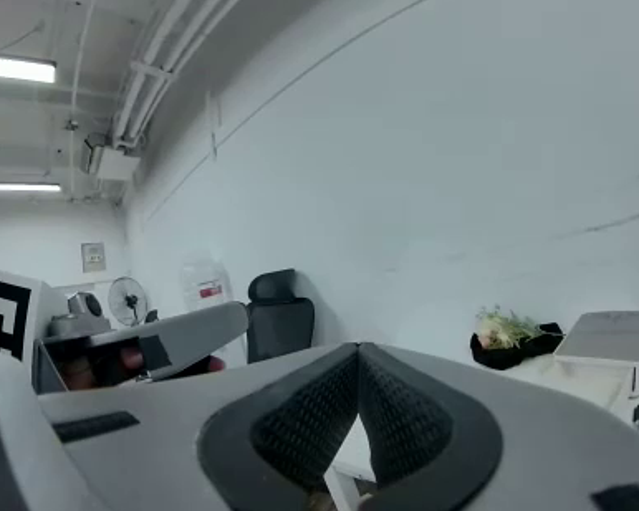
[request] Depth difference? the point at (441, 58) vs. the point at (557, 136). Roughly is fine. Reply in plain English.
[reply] 0.2 m, approximately.
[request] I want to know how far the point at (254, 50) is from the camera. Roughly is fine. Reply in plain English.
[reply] 1.5 m or so.
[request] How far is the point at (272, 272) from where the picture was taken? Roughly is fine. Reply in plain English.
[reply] About 1.5 m from the camera.
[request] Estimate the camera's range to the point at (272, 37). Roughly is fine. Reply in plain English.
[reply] The point at (272, 37) sits about 1.3 m away.
